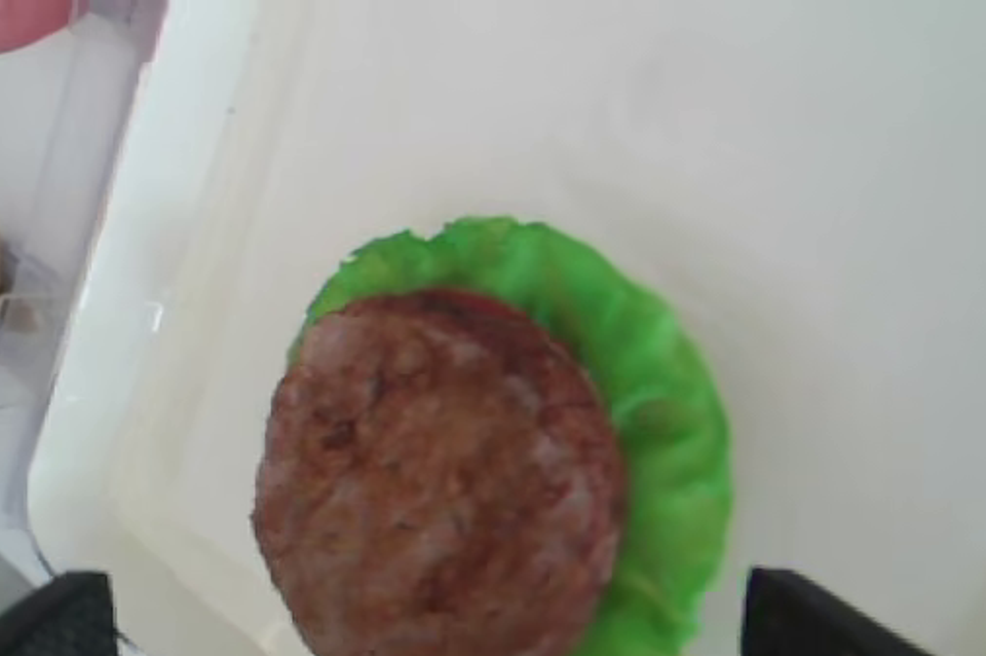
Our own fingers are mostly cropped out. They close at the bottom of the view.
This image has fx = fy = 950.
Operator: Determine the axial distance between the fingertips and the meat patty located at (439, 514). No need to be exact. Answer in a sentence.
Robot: The along-axis distance from the fingertips to the meat patty located at (439, 514) works out to 0.06 m.
